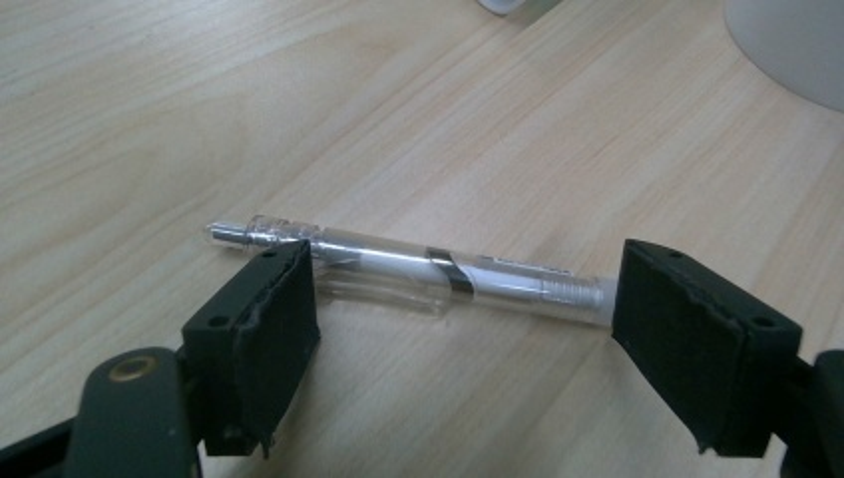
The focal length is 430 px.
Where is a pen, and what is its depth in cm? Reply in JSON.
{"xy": [379, 269], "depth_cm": 10.2}
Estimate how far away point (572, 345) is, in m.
0.111
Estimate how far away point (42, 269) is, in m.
0.105
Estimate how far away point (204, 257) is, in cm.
11.0
